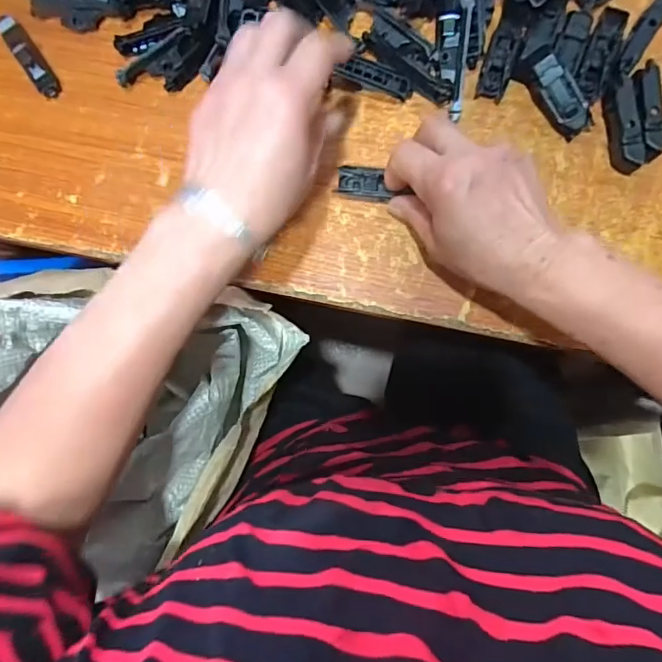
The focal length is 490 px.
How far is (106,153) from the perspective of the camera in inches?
15.76

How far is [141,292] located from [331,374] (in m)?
0.723

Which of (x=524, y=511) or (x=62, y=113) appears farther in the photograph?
(x=62, y=113)

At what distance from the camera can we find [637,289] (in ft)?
0.936

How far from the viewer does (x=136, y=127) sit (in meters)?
0.400

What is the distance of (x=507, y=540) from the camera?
0.229 meters

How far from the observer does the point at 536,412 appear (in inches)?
18.61

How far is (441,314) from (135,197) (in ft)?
0.860

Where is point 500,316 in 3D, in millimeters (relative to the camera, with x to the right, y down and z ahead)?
(126, -11, 375)

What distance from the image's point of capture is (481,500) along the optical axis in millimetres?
255

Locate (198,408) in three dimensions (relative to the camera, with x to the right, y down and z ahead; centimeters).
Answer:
(-10.3, 6.0, 37.4)

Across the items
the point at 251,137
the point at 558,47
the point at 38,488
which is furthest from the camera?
the point at 558,47

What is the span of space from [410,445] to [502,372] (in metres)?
0.129

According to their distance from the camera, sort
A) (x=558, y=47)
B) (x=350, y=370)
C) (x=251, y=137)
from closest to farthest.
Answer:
(x=251, y=137) < (x=558, y=47) < (x=350, y=370)

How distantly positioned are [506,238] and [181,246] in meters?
0.189

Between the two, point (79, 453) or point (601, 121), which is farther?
point (601, 121)

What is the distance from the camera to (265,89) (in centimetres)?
26.8

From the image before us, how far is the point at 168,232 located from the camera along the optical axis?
267 millimetres

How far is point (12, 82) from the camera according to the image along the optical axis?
0.405m

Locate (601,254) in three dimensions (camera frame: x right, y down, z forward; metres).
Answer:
(0.156, -0.044, 0.296)

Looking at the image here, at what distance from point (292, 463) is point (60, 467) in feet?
0.745

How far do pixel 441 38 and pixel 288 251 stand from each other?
0.196m
